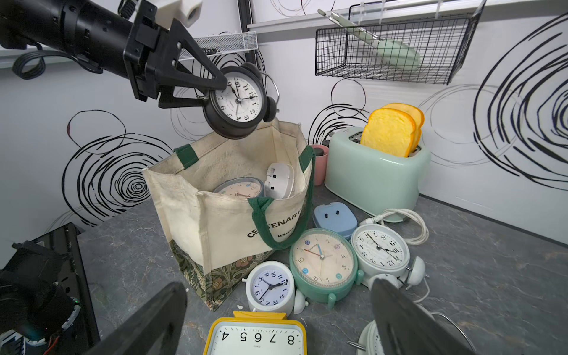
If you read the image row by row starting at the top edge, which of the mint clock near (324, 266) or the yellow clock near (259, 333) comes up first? the mint clock
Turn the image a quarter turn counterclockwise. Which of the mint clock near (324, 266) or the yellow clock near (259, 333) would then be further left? the mint clock
